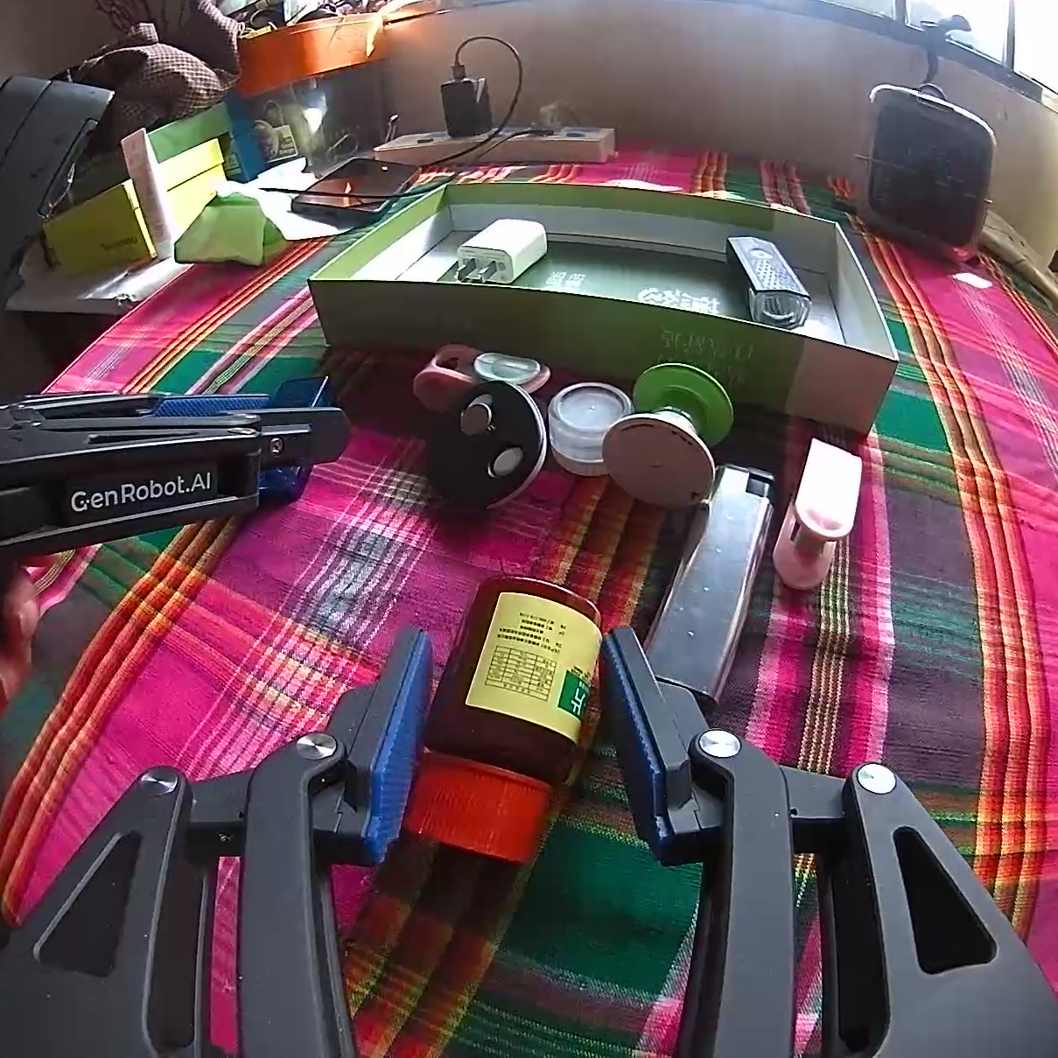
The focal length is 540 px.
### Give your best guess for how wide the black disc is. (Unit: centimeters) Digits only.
4.0

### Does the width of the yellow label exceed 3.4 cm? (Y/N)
N

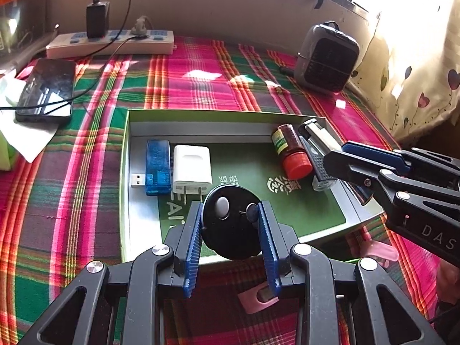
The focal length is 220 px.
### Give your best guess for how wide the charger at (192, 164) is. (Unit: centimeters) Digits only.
3.2

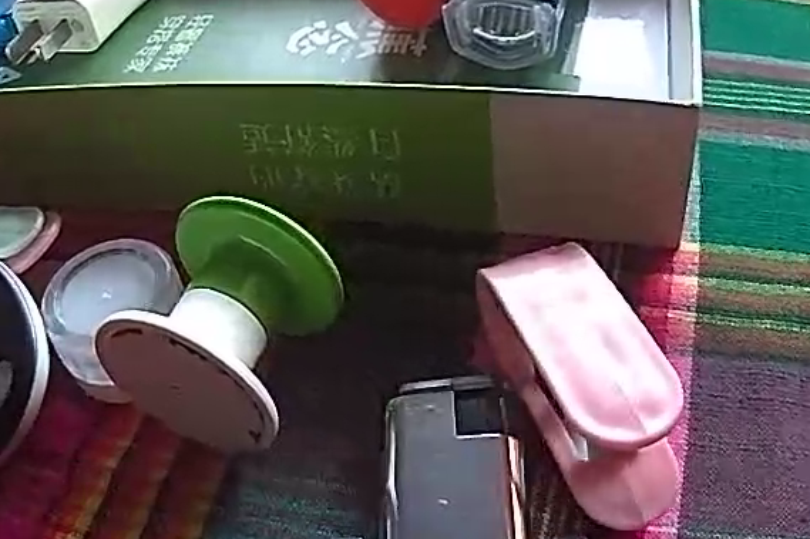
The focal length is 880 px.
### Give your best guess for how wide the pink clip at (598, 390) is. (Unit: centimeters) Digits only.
2.1

